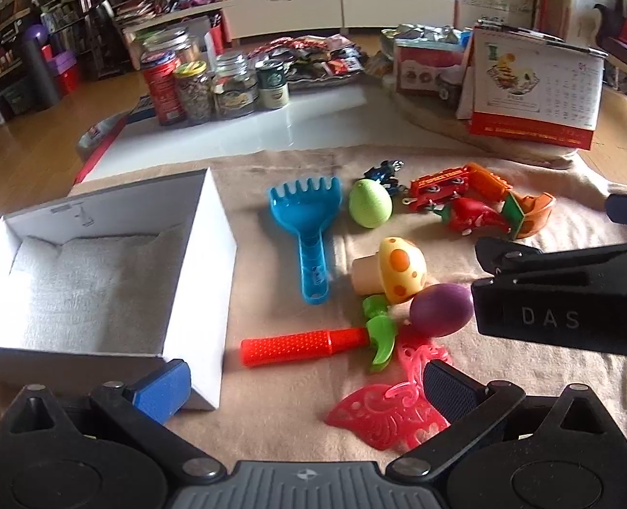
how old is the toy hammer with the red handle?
can't tell from a photo
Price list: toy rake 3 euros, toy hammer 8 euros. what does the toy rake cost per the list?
The toy rake costs 3 euros.
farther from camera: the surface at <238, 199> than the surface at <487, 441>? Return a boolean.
True
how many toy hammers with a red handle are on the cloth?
just one
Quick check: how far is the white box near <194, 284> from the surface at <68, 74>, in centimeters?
390.9 cm
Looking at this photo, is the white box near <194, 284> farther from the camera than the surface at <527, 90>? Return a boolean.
False
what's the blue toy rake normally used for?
raking or digging sand
